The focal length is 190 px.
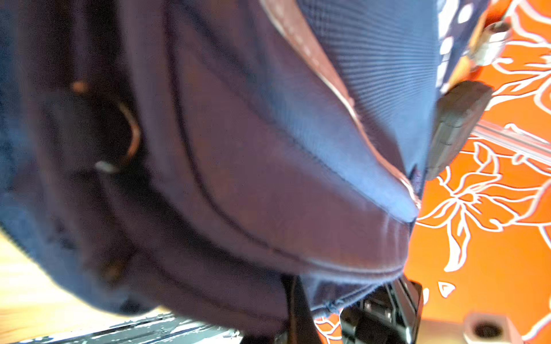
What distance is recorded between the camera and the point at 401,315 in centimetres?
20.4

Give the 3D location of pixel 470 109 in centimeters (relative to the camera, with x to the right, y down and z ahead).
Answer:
(40.7, -11.4, 40.8)

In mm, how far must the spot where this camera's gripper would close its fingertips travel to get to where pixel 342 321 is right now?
215

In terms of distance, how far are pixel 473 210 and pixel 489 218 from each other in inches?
1.39

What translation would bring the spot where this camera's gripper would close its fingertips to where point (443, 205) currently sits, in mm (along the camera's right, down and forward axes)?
(534, 69, 531)

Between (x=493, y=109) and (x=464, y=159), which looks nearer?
(x=493, y=109)

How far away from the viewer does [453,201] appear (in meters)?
0.613

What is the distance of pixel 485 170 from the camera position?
595 mm

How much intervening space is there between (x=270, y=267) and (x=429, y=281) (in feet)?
2.457

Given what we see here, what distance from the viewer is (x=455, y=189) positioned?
622 mm

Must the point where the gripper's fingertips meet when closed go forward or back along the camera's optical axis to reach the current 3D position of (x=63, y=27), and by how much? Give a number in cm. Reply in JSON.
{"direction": "back", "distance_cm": 4.7}

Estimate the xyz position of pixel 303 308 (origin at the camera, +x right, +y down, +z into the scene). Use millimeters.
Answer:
(8, 47, 67)

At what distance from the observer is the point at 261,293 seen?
72 millimetres

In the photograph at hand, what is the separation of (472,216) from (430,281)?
0.223 m

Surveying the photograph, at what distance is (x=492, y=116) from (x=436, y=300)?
53.6 centimetres

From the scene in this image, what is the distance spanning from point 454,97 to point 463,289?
1.653 ft

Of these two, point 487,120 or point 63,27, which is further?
point 487,120

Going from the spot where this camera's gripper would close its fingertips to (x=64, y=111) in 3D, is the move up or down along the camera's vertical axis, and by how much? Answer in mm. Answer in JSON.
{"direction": "up", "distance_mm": 64}

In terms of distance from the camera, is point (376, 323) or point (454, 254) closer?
point (376, 323)

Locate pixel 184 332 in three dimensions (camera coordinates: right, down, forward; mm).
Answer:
(-175, 288, 355)

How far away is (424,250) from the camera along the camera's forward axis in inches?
24.35

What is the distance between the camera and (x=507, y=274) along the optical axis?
50.9cm

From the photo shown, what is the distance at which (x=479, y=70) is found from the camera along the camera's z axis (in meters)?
0.475

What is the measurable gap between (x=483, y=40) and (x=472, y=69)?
10.3cm

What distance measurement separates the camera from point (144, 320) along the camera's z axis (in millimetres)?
274

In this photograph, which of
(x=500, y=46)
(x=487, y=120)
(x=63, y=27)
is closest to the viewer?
(x=63, y=27)

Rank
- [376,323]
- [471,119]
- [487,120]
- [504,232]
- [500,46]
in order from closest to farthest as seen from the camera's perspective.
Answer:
[376,323]
[500,46]
[471,119]
[504,232]
[487,120]
